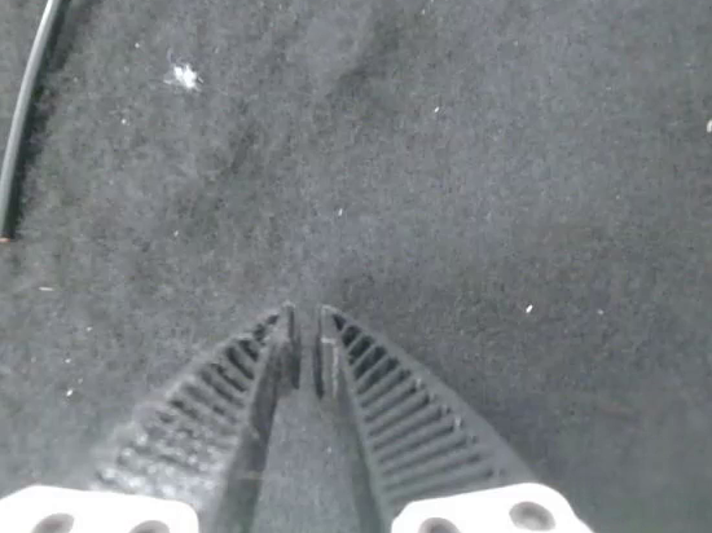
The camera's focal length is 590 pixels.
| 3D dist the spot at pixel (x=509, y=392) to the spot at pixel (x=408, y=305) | 0.030 meters |
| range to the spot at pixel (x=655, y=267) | 0.133 meters |
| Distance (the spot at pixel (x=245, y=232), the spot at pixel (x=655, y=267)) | 0.093 meters |
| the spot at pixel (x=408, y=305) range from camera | 0.134 meters |
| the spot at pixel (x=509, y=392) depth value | 0.135 meters |
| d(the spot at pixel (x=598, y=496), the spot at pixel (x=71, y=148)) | 0.144 meters |
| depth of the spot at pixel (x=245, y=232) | 0.137 meters |
